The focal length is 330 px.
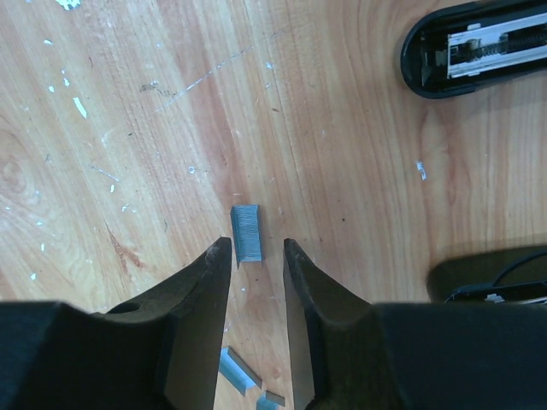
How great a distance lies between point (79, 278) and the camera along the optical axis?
0.585ft

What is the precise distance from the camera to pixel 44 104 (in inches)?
5.64

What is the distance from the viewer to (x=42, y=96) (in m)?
0.14

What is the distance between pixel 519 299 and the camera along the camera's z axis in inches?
5.45

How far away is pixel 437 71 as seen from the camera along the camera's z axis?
108mm

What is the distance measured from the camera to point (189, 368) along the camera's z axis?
0.07 meters

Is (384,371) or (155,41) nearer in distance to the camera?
(384,371)

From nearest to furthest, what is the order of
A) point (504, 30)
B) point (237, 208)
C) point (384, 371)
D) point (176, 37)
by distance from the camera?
point (384, 371), point (504, 30), point (176, 37), point (237, 208)

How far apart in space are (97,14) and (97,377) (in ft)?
0.46

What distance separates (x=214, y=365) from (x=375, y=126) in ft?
0.36

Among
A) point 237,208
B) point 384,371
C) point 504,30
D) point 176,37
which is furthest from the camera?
point 237,208

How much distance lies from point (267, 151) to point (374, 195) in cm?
5.3

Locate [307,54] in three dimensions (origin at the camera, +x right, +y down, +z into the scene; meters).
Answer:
(0.014, -0.059, 0.132)

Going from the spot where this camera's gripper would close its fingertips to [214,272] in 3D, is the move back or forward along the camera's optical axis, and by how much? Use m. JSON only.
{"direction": "back", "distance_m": 0.046}

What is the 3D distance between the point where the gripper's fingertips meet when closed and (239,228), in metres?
0.02

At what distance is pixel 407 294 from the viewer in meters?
0.17

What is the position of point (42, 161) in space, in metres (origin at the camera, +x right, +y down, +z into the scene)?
(-0.107, -0.019, 0.153)

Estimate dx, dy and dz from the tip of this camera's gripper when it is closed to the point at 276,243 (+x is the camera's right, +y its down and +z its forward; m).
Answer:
(0.009, 0.000, 0.016)

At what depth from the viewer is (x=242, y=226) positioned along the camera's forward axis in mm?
162

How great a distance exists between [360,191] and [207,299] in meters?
0.09

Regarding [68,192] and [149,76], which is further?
[68,192]

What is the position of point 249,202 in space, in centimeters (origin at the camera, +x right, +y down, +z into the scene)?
(-1.0, 0.0, 15.7)

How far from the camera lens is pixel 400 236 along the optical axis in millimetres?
161

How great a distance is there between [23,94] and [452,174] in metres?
0.19

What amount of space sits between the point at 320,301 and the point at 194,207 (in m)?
0.10

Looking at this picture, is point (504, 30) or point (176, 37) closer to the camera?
point (504, 30)

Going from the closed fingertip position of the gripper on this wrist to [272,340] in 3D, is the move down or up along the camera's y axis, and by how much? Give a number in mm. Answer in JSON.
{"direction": "down", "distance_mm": 59}
